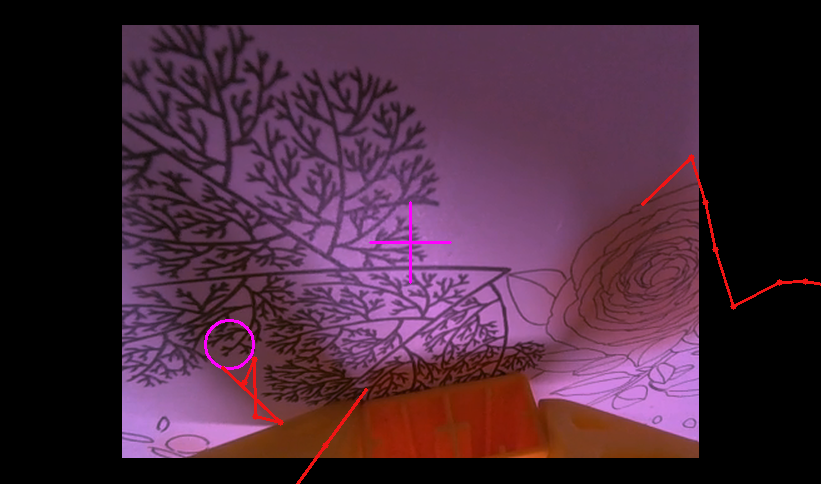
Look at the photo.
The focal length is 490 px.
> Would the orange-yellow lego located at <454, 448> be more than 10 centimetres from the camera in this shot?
No.
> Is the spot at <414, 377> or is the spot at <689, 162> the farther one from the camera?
spot at <414, 377>
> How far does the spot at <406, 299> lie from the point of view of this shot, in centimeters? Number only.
7.3
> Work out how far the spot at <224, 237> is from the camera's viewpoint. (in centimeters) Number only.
6.0
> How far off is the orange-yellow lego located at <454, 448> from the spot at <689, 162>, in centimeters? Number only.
5.9
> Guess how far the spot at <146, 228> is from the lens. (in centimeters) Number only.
5.8
